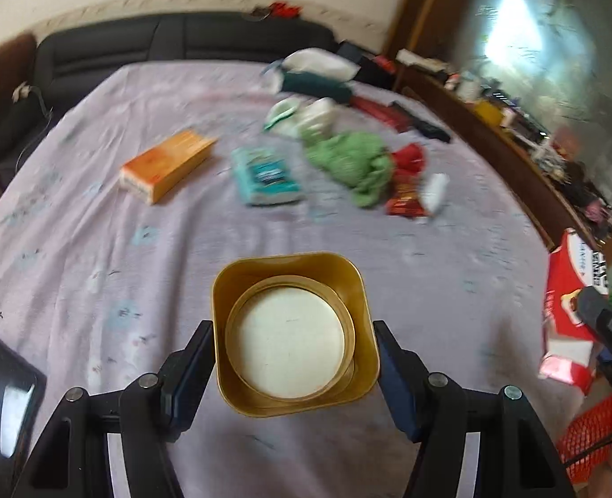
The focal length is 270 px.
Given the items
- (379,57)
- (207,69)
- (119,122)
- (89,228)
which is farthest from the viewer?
(379,57)

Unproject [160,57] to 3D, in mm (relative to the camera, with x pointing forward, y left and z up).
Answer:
(988, 721, 975)

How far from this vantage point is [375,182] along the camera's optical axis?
0.289m

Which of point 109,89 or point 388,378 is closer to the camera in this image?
point 388,378

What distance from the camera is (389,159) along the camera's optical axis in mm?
291

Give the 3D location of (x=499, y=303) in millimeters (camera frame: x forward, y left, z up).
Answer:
(265, -233, -64)

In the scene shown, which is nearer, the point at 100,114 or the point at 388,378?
the point at 388,378

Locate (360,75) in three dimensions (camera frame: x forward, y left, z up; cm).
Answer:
(112.3, -27.5, 84.1)

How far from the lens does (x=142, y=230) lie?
0.200 meters

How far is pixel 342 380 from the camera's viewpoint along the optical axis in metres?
0.103

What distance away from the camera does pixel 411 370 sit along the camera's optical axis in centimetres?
8.3

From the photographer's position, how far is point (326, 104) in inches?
12.95

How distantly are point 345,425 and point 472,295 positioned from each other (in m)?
0.202

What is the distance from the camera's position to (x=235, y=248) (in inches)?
8.50

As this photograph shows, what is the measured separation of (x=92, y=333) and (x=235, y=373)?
0.401 feet

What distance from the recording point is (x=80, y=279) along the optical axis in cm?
15.5

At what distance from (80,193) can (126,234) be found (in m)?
0.089

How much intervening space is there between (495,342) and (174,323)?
299mm

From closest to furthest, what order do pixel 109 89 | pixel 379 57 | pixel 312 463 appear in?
pixel 312 463 < pixel 109 89 < pixel 379 57

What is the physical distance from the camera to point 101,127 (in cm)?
28.0

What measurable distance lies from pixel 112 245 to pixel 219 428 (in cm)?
16.2

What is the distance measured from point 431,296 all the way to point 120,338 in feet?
0.858

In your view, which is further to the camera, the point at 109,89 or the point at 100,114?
the point at 109,89
